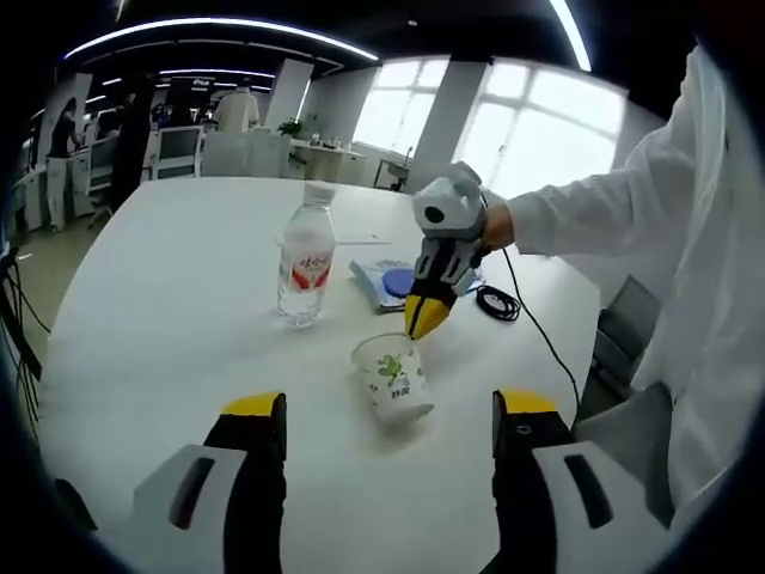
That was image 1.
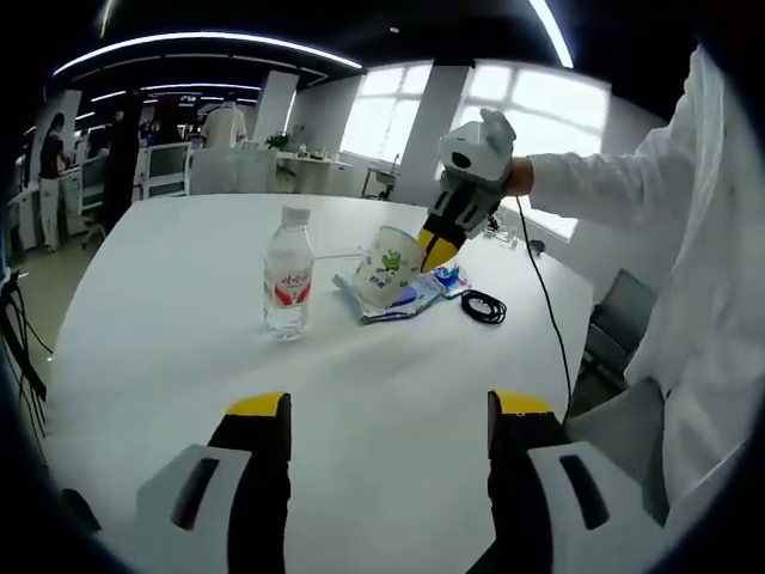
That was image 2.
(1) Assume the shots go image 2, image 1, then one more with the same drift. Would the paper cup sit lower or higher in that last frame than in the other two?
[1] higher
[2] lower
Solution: [2]
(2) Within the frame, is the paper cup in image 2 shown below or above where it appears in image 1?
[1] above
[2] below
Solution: [1]
